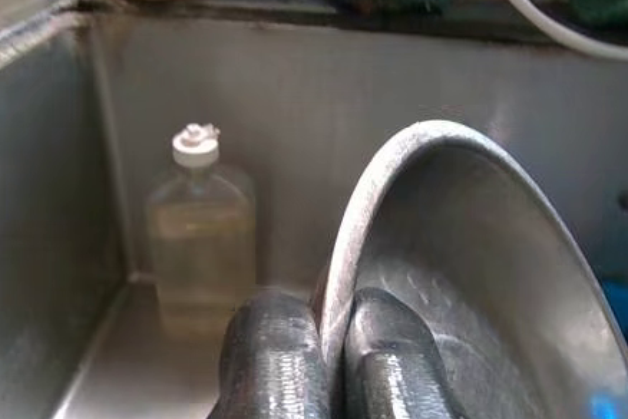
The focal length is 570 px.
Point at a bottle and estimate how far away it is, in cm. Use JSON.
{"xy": [202, 210], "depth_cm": 37.2}
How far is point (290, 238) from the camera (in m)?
0.442
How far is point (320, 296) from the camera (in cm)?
9.7
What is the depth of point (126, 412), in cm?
38.3
